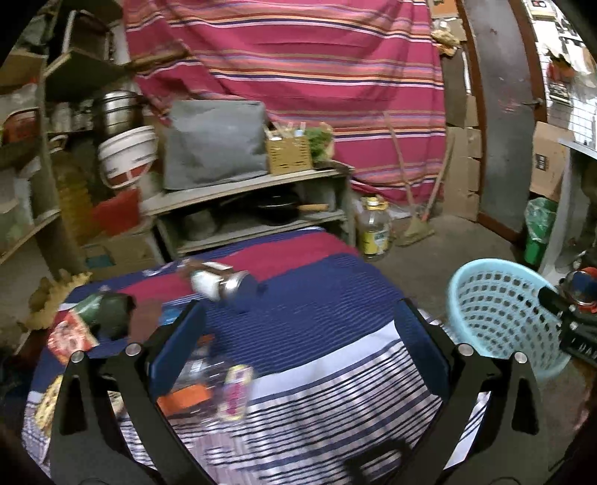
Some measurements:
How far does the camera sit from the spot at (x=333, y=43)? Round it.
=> Maybe 89 cm.
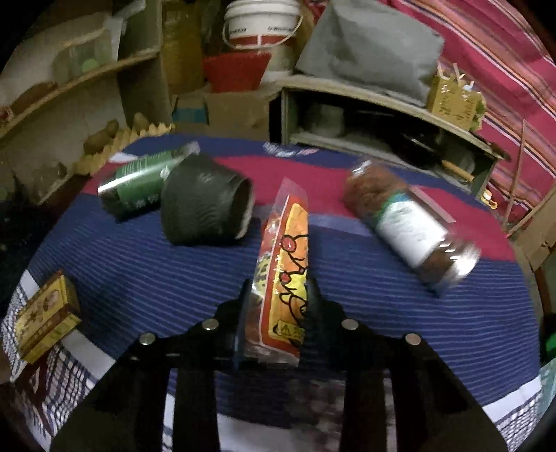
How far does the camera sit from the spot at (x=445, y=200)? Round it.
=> Maybe 23 cm.
